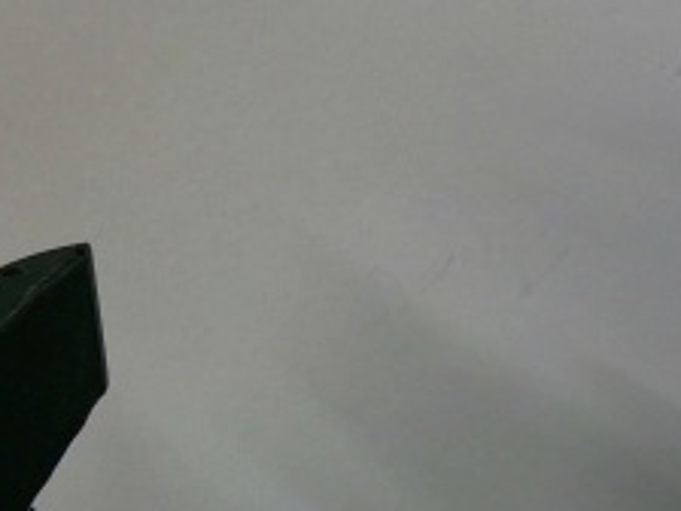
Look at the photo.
pixel (554,494) distance from viewpoint = 0.12 m.
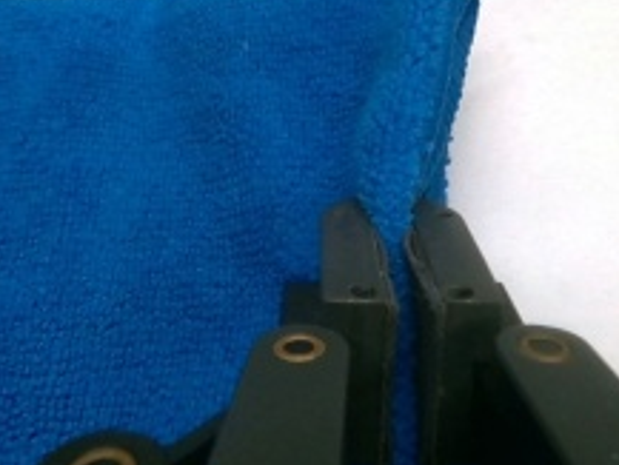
pixel (52,380) distance from viewpoint = 0.10 m.
